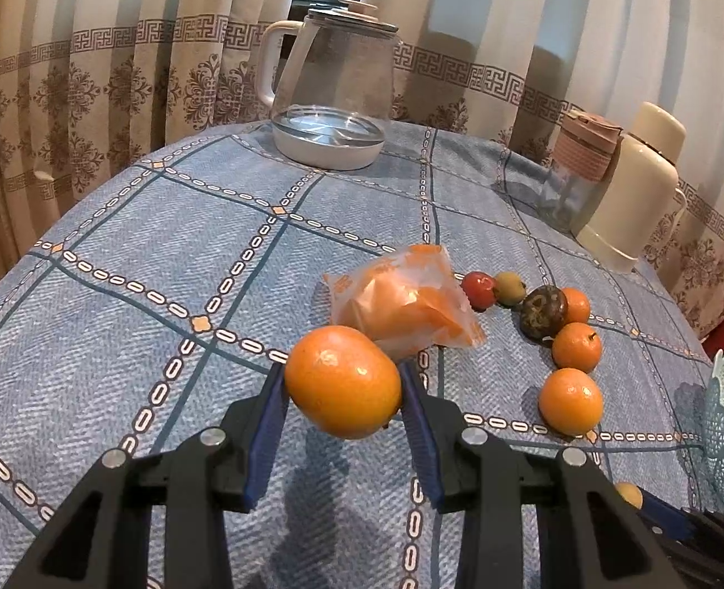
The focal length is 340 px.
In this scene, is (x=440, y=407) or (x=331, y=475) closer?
(x=440, y=407)

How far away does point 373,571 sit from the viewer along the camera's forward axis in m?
0.102

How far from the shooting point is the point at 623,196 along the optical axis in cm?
35.4

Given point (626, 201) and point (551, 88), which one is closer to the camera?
point (626, 201)

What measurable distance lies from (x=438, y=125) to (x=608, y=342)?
47.8 cm

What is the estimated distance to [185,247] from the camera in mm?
206

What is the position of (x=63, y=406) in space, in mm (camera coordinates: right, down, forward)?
(-134, 53, 105)

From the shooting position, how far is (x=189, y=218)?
0.745 ft

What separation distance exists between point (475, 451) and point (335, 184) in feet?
1.046

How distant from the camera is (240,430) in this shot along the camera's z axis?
0.076 meters

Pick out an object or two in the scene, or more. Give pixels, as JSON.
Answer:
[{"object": "glass kettle", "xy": [330, 95]}]

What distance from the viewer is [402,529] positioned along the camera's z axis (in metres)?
0.120

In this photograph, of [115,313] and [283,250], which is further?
[283,250]

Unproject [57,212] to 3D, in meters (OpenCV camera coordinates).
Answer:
(-0.855, -0.224, 0.657)

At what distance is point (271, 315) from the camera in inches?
7.59

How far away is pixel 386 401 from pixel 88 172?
825 millimetres

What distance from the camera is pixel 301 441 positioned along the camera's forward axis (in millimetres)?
142

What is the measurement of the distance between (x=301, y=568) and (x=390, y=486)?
0.179 ft
